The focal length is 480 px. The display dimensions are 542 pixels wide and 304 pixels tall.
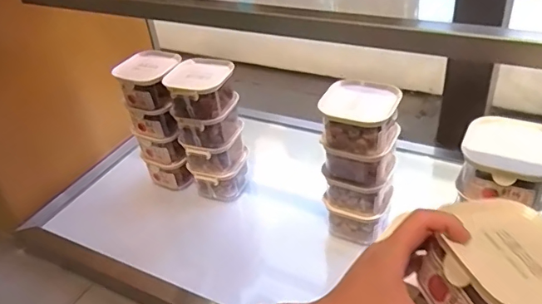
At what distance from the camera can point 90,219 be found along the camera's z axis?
3.496 ft

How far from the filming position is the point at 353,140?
28.92 inches

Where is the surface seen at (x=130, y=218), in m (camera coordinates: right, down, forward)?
(-0.309, 0.148, 1.055)

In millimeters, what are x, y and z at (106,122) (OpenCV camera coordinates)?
(-574, -103, 1673)

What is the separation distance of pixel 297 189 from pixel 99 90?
2.747 feet

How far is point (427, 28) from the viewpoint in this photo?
0.482 meters

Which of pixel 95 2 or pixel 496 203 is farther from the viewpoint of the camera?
pixel 95 2

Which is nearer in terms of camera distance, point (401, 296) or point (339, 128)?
point (401, 296)

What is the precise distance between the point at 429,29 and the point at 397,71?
1108 millimetres

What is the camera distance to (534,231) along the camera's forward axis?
0.390m

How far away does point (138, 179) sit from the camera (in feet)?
3.646

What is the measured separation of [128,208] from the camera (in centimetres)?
107.3

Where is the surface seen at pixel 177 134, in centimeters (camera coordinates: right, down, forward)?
(-18.6, -3.4, 95.3)

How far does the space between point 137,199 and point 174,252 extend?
0.166m

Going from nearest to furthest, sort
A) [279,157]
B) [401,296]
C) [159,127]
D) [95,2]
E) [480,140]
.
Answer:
[401,296], [480,140], [95,2], [159,127], [279,157]

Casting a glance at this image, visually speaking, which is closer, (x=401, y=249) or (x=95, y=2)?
(x=401, y=249)

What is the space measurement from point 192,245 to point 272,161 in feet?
0.924

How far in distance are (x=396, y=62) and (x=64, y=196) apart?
1.056 m

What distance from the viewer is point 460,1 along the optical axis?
1027 millimetres

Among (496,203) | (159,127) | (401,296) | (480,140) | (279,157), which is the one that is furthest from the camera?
(279,157)

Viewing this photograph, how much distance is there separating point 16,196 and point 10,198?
2.1 cm

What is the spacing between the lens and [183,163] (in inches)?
39.08

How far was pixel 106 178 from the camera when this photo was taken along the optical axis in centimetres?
110.3
